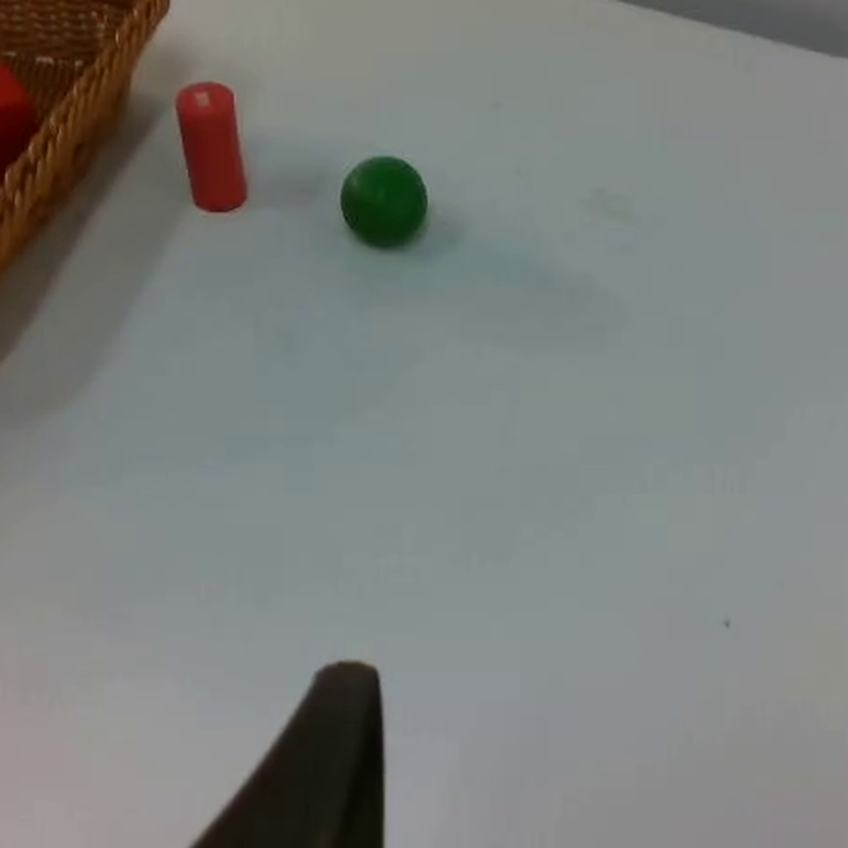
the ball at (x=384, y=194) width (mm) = 43
